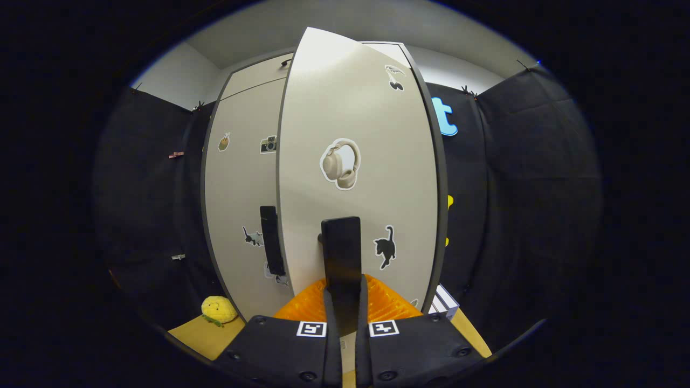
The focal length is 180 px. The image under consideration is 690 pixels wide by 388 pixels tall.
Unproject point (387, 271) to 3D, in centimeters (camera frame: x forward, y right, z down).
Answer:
(10.4, 2.8, 5.5)

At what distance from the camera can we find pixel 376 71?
0.309 feet

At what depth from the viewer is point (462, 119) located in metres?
0.27

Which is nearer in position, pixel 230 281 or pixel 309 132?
pixel 309 132

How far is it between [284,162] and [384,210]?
6.4 centimetres

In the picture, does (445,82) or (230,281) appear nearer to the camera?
(230,281)

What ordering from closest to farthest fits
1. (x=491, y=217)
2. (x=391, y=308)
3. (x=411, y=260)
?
(x=391, y=308) < (x=411, y=260) < (x=491, y=217)

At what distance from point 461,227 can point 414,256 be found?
0.775 ft

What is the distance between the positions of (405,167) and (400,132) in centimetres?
2.5

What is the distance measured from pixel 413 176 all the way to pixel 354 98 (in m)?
0.07

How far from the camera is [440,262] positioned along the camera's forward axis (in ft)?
0.35

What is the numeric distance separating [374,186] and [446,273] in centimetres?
30.8

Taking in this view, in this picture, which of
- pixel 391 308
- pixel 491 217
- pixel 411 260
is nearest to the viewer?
pixel 391 308

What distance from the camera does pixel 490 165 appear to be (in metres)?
0.25

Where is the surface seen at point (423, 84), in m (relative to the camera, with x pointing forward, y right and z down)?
(0.095, 0.059, -0.098)

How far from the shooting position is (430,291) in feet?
0.35

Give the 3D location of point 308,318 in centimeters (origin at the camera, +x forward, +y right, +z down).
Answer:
(6.9, -2.0, 7.2)

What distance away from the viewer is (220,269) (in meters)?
0.12

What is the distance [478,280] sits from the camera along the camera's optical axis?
0.25 metres

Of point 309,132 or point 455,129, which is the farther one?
point 455,129

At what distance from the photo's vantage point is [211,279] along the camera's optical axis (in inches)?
10.74

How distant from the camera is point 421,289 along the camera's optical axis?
107 mm

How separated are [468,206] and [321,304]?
31.0 centimetres
